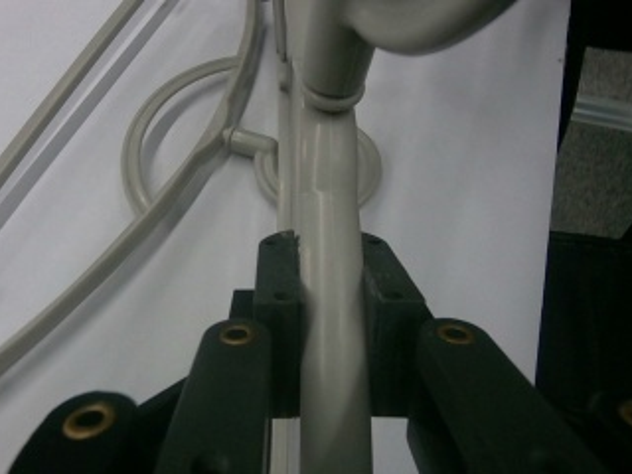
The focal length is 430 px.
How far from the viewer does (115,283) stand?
192 mm

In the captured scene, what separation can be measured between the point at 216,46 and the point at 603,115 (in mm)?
1056

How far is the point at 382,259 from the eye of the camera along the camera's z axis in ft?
0.31

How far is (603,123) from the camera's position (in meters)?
1.03

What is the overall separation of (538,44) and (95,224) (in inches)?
11.06

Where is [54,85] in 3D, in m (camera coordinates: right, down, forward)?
(-0.167, -0.097, 0.259)

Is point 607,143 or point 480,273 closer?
point 480,273

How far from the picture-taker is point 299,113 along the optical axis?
108mm

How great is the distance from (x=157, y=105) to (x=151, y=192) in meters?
0.05

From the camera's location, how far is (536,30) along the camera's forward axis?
0.921 ft

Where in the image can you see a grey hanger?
(330, 218)

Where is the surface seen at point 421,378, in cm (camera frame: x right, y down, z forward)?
(1.8, 2.4, 7.3)

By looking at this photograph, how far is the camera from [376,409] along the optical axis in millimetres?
81

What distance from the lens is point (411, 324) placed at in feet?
0.26

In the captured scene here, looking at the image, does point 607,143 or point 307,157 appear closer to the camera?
point 307,157

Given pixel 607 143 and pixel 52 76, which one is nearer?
pixel 52 76

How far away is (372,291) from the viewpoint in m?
0.08

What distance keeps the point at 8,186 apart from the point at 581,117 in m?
1.16
